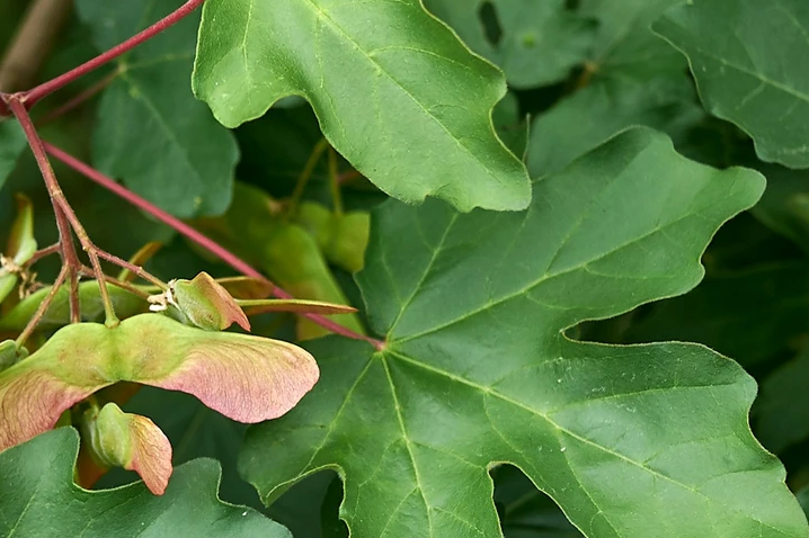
Q1. how far apart pixel (408, 393) and pixel (348, 46)
(A) 16.9 cm
(B) 4.4 cm
(C) 8.6 cm
(D) 2.2 cm
A1. B

Q2. Measure pixel (370, 490) to the reddish twig located at (197, 239), straight line.
(A) 5.9 cm
(B) 2.4 cm
(C) 3.8 cm
(D) 9.4 cm
A2. C

Q3. Please tell me the depth of the reddish twig located at (197, 239) as seen from the camera.
(A) 29.3 cm
(B) 48.0 cm
(C) 78.6 cm
A3. A

Q4. So how far away from us is pixel (348, 46) in this picture?
(A) 27.1 cm
(B) 12.8 cm
A4. A

Q5. In this picture, how far from the camera is pixel (370, 490)?
(A) 13.7 cm
(B) 6.6 cm
(C) 28.1 cm
(D) 57.8 cm
A5. C

